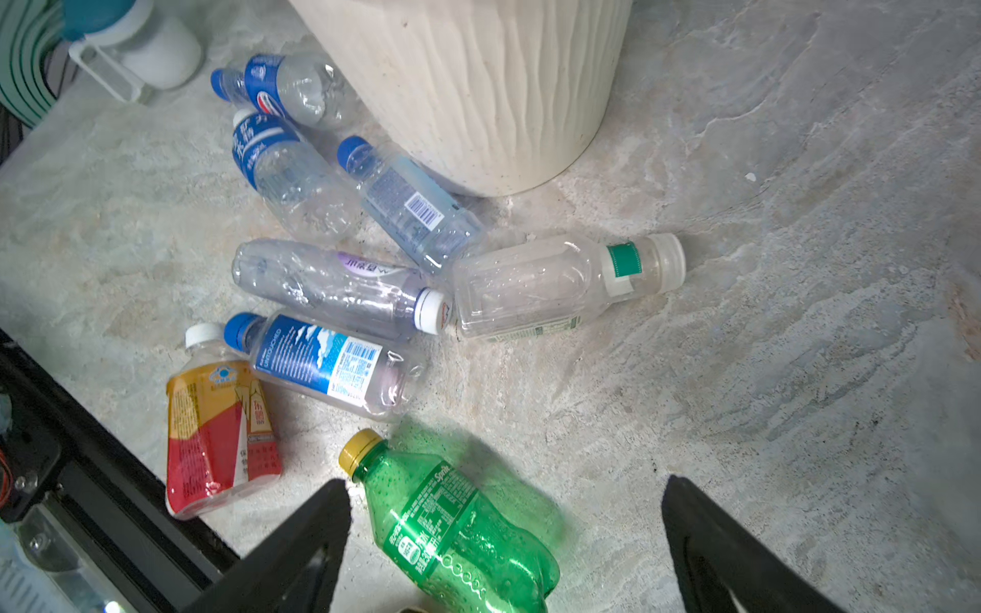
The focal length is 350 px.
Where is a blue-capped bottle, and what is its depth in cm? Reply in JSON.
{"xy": [434, 228], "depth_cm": 25.8}
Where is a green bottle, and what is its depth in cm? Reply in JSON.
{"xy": [478, 563], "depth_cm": 20.1}
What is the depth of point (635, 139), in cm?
31.8
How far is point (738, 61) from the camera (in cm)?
32.4
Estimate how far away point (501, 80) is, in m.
0.199
